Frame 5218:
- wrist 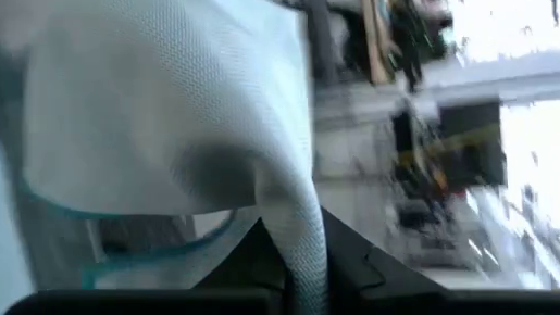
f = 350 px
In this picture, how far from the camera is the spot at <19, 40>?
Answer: 0.23 metres
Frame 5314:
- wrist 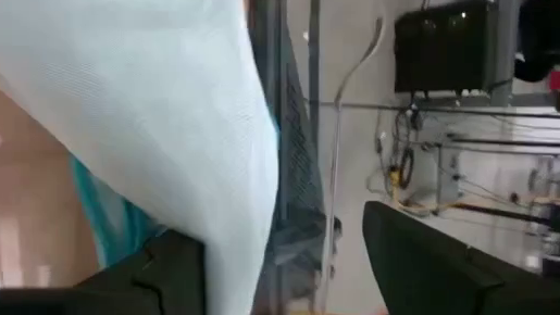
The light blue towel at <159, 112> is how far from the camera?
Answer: 0.09 metres
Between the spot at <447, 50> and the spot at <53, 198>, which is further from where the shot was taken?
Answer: the spot at <447, 50>
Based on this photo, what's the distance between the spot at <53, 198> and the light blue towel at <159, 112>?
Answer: 0.12 metres
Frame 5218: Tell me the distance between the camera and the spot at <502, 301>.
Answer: 0.04 metres
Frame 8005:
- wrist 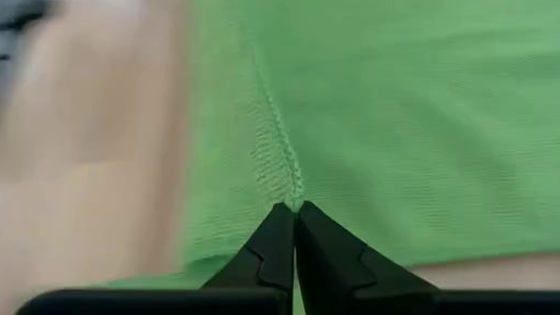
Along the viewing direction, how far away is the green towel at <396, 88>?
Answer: 0.23 metres
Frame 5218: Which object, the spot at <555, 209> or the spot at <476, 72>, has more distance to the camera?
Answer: the spot at <555, 209>
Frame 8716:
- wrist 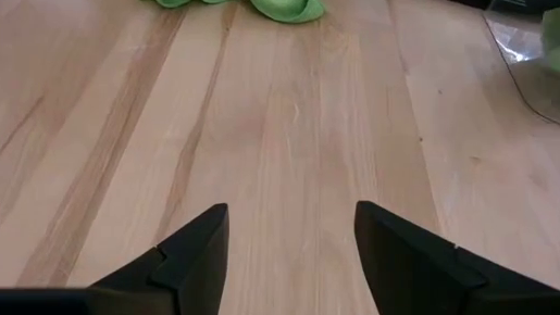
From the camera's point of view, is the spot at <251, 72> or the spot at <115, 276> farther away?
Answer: the spot at <251, 72>
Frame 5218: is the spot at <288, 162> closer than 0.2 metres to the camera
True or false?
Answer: true
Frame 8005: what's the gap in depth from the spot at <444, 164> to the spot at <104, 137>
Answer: 0.05 metres
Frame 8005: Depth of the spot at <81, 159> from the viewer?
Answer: 0.24 metres
